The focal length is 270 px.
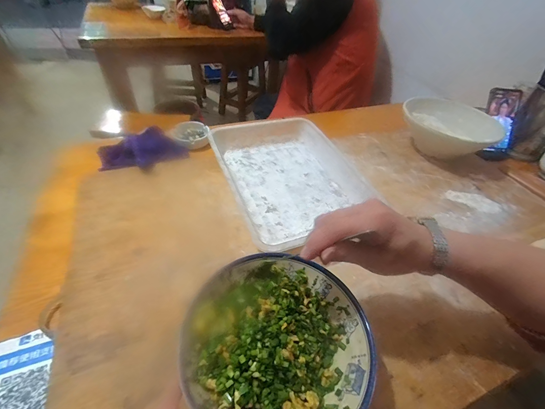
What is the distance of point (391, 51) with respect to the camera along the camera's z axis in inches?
48.12

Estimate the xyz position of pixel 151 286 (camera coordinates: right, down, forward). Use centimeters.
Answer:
(-16.9, 11.5, 37.6)

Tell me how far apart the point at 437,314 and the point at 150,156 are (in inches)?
22.62

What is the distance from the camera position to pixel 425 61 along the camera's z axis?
1.10m

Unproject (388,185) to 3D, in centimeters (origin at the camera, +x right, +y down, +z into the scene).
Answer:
(24.1, -3.9, 56.2)

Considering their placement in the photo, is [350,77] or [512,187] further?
[350,77]

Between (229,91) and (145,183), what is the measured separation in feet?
6.71

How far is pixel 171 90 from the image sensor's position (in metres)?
2.12

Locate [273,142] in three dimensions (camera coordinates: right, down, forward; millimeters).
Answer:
(3, -143, 617)

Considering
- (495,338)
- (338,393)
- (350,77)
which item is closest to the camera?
(338,393)

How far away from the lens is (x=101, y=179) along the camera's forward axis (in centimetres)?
50.7

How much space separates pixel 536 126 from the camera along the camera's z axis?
0.72 metres

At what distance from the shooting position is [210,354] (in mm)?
252

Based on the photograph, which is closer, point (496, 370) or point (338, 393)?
point (338, 393)

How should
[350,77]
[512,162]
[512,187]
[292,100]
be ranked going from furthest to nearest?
[292,100]
[350,77]
[512,162]
[512,187]

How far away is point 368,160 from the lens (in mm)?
623

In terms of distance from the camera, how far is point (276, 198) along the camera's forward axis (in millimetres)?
500

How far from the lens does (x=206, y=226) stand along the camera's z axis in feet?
1.48

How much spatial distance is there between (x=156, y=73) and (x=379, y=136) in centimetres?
189.2

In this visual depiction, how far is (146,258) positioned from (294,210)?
0.25 meters

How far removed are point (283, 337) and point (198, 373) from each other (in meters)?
0.09

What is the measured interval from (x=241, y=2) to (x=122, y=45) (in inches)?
29.00

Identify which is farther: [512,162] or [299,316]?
[512,162]
